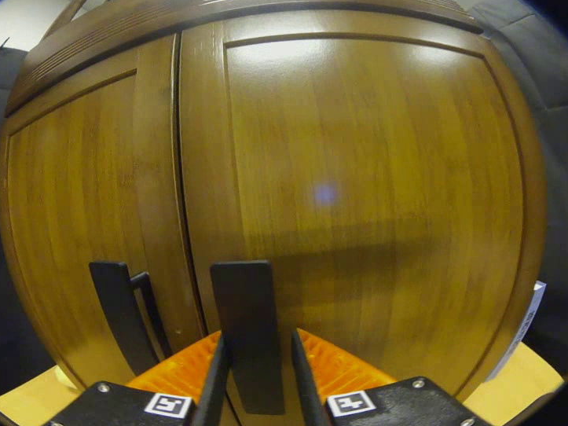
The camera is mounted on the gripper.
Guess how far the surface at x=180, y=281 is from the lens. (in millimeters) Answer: Around 138 millimeters.
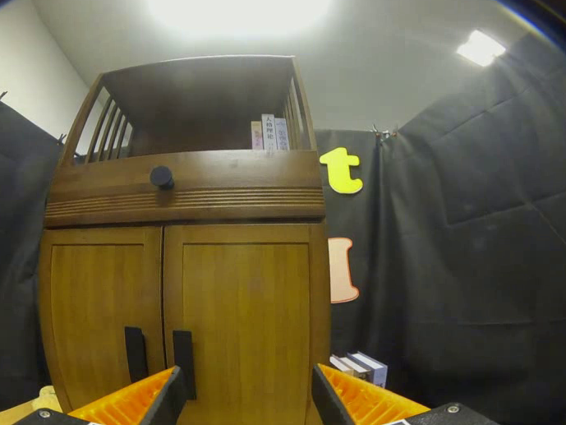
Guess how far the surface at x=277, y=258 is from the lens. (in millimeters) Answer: Around 422 millimeters.
